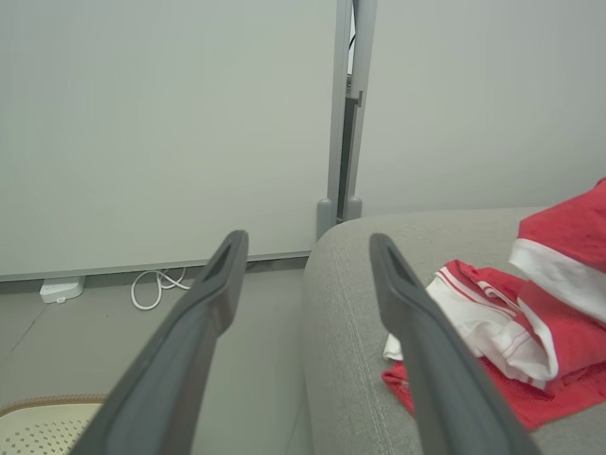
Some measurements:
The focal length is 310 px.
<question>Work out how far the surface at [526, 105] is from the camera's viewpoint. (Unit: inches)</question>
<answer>28.2 inches</answer>
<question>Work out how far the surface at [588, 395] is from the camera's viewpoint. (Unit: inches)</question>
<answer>8.5 inches</answer>
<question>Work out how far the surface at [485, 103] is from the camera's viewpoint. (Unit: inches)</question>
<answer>27.7 inches</answer>
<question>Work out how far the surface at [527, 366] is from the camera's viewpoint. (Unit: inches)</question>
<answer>8.5 inches</answer>
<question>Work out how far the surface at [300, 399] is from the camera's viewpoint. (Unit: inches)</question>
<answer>23.5 inches</answer>
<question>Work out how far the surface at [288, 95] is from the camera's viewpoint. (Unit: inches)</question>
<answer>25.6 inches</answer>
